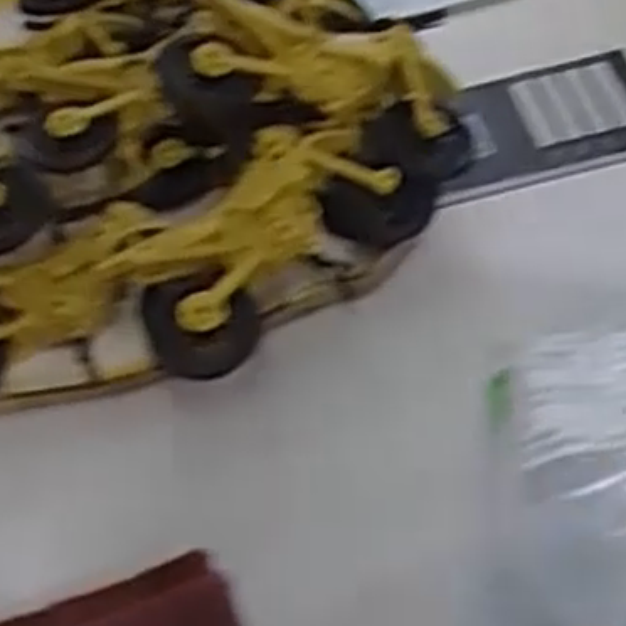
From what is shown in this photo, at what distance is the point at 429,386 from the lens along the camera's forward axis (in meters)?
0.382

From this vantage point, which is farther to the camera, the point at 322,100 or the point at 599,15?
the point at 599,15

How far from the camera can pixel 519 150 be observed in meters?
0.457

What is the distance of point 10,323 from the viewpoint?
1.351ft

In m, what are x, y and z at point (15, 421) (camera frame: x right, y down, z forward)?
(-0.102, 0.037, 0.403)

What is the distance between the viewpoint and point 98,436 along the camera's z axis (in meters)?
0.399

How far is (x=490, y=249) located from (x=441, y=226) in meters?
0.022

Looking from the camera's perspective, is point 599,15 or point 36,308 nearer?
point 36,308

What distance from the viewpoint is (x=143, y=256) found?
39.4cm

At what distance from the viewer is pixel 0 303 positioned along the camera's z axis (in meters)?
0.411

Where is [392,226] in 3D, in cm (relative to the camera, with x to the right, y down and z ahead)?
(2.9, -3.1, 41.5)

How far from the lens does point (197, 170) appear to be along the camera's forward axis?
0.450 meters

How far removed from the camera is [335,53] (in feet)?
1.396

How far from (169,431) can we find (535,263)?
0.146 meters

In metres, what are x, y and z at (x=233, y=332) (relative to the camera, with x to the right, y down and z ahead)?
(-0.027, 0.006, 0.395)

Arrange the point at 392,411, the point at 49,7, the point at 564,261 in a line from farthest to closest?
the point at 49,7, the point at 564,261, the point at 392,411

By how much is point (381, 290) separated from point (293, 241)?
0.147 ft

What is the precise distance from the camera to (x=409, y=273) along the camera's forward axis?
429 mm

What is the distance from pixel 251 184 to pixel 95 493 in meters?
0.118

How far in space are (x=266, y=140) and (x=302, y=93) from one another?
0.071 ft

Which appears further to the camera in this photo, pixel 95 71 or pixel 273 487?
pixel 95 71

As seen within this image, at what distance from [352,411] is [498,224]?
0.335 ft

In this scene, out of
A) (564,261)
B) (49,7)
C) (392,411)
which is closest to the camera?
(392,411)
